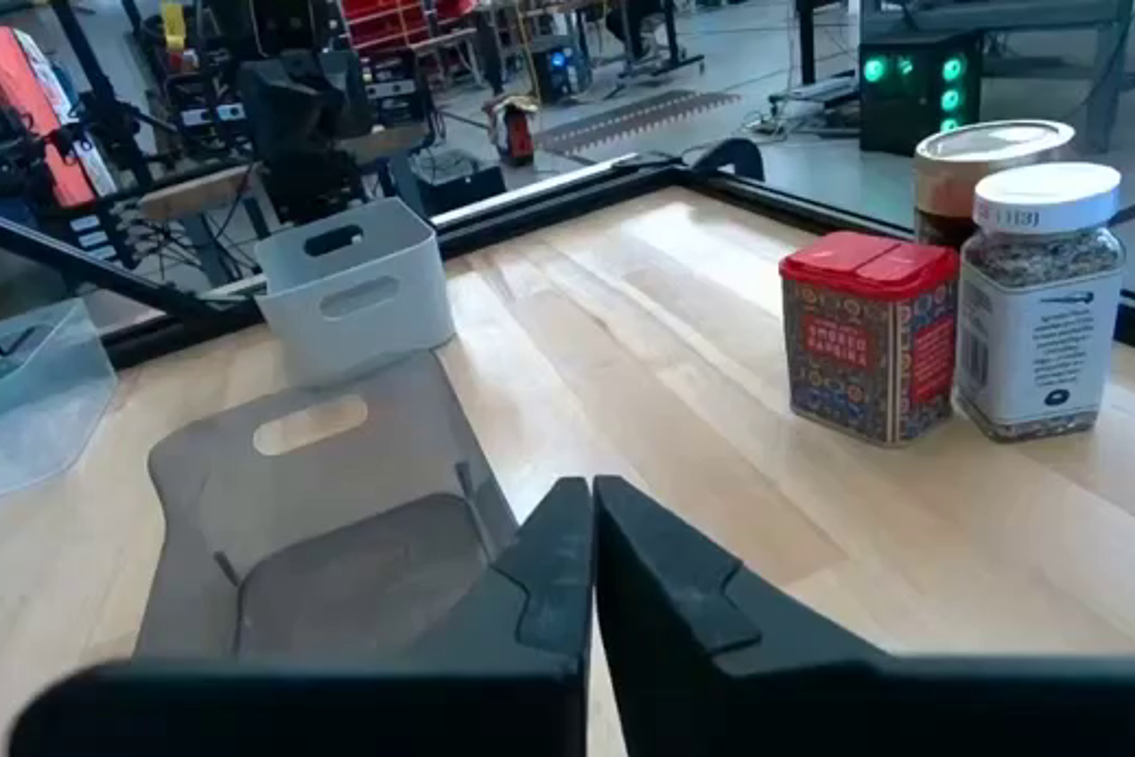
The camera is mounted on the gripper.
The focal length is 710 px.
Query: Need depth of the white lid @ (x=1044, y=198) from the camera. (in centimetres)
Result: 25.6 cm.
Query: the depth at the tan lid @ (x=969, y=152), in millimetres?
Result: 300 mm.
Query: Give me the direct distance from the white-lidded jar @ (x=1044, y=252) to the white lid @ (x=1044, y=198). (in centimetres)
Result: 2.1 cm.
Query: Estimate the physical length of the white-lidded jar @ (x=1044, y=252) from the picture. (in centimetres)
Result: 11.0 cm.
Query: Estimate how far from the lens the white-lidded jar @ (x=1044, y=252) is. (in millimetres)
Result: 265 mm.
